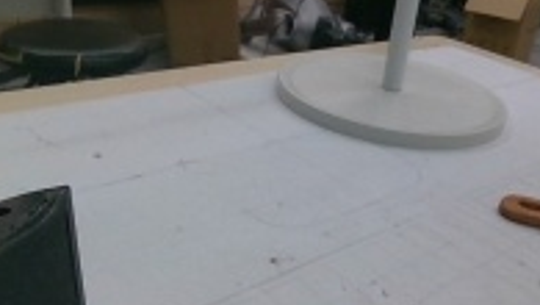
The depth of the spot at 538,54 exceeds that of the spot at 472,198 by 117.9 in.
The depth of the spot at 134,256 is 12.0 in.
Checking the spot at 92,1 against the spot at 411,15, the farther from the camera turns out to be the spot at 92,1.
The vector from the spot at 394,98 to the spot at 347,126 has a length of 3.1 in.
